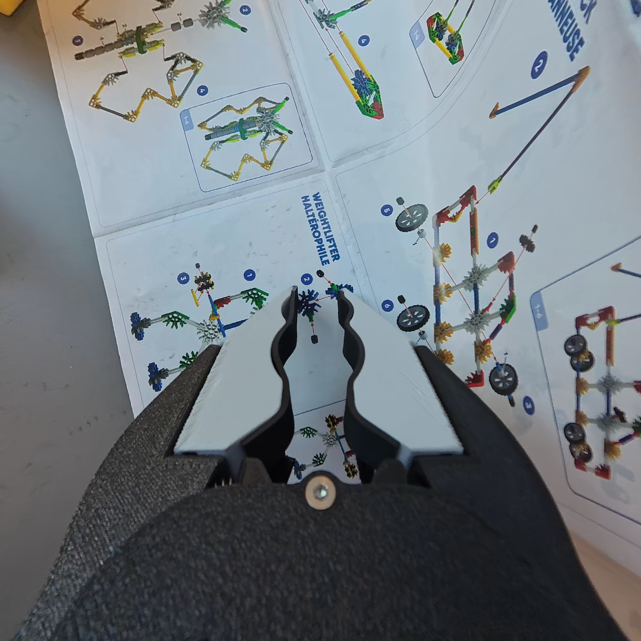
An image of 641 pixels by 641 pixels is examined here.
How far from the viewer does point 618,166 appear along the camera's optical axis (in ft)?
0.215

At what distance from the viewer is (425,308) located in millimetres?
151

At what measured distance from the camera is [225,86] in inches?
6.58

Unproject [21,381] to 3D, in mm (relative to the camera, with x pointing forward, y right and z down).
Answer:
(151, -168, 34)

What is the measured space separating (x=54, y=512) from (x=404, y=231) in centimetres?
24.7

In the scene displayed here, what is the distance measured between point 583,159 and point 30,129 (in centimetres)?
27.7

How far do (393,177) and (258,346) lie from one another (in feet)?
0.426

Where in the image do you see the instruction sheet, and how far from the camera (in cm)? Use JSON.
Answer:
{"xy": [242, 215], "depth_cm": 16.1}

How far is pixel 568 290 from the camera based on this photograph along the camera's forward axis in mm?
83

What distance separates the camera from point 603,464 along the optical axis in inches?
2.94

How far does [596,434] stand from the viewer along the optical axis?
76 millimetres

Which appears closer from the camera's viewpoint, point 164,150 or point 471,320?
point 471,320

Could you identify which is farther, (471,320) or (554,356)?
(471,320)

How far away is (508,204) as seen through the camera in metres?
0.108

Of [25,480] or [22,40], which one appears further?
[22,40]

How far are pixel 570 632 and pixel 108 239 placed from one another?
221 mm

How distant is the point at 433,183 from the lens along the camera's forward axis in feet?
0.486

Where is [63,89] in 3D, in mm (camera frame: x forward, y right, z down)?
(168, -160, -144)
